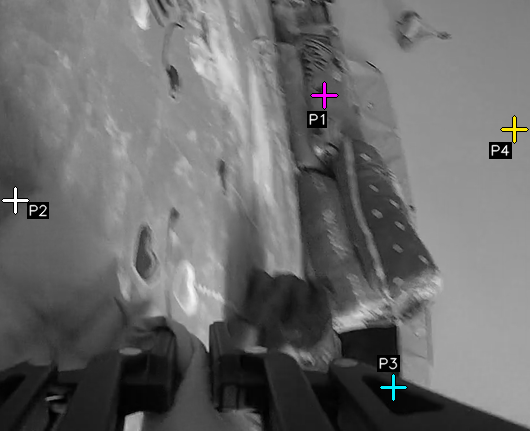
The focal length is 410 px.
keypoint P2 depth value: 19.6 centimetres
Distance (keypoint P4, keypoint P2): 242.5 centimetres
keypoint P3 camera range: 8.4 centimetres
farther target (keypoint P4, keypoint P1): keypoint P4
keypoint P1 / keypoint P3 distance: 168.4 centimetres
